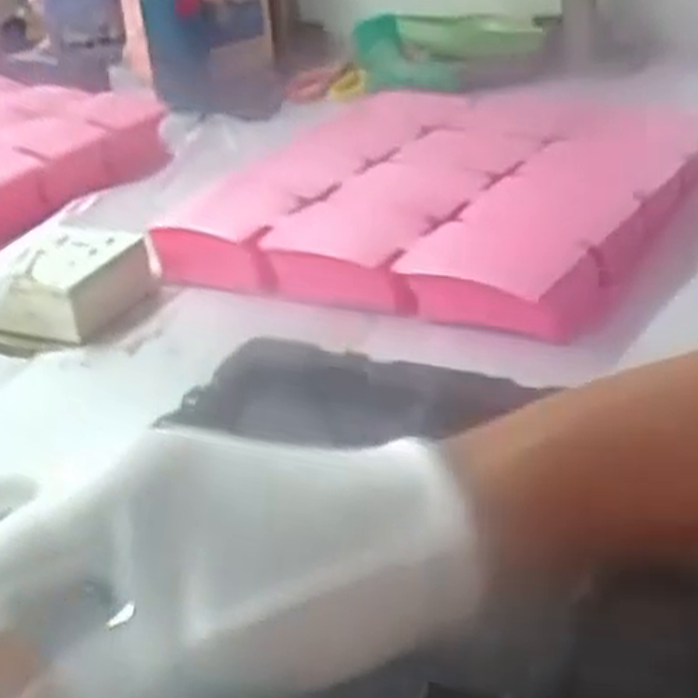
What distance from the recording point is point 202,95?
4.053 feet

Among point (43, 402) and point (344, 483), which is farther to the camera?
point (43, 402)

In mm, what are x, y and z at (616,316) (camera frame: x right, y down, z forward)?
(164, -20, 677)

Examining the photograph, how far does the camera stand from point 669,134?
79.4cm

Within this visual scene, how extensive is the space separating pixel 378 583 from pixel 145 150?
78.4 centimetres

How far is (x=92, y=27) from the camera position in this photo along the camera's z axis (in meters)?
1.353

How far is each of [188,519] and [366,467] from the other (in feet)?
0.153

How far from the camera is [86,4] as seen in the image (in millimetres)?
1354

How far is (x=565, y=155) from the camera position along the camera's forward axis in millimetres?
766

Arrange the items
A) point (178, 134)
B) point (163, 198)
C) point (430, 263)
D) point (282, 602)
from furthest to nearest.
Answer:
point (178, 134) > point (163, 198) > point (430, 263) > point (282, 602)

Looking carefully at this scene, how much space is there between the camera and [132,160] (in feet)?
3.167

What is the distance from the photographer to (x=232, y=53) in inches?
46.58

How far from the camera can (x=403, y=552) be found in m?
0.251

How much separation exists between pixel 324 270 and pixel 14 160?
1.231ft

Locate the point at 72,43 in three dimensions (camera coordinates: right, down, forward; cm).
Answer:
(-35.5, -39.3, 136.4)

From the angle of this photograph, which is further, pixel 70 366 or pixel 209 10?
pixel 209 10

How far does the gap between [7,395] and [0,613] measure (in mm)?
410

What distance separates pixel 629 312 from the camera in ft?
2.231

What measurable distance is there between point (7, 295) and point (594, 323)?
0.373 meters

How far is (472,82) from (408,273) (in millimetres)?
556

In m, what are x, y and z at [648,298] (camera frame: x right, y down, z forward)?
(0.186, -0.032, 0.685)

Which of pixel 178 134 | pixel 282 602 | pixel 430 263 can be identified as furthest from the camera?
pixel 178 134

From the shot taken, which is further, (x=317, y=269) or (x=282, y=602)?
(x=317, y=269)
